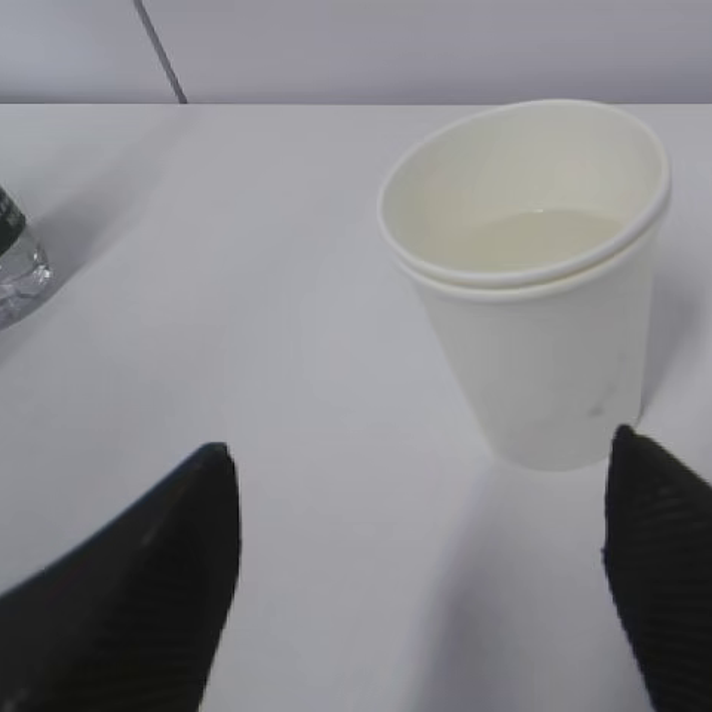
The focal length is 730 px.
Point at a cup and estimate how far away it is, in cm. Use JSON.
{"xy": [521, 215], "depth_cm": 22.4}
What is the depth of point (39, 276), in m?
0.366
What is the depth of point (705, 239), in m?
0.283
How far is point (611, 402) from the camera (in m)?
0.206
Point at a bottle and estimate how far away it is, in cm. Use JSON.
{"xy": [0, 273], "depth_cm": 34.1}
